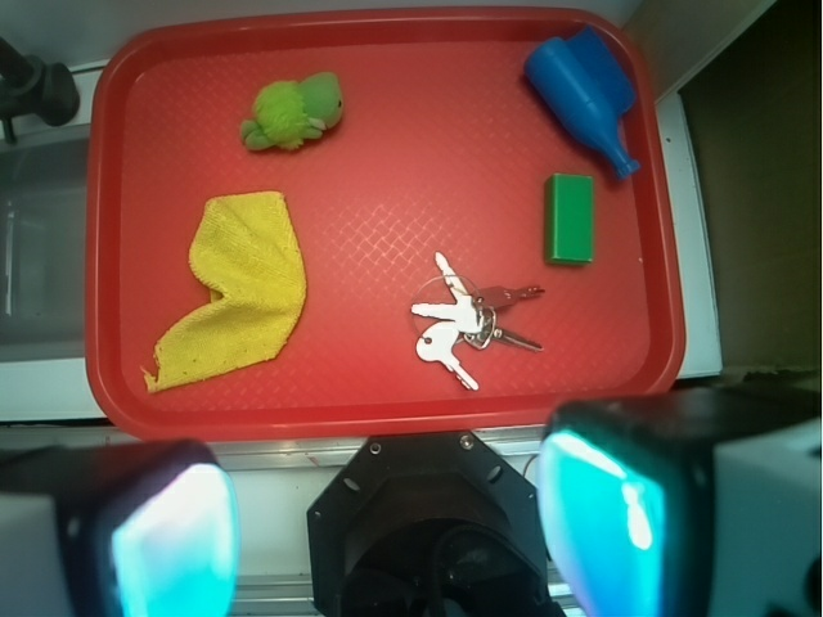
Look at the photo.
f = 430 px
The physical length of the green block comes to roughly 2.5 inches.
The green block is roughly 1.3 inches across.
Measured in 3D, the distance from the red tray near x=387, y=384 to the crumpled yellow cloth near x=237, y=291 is 4.6 inches.
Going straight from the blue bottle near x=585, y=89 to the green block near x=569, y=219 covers 3.7 inches.
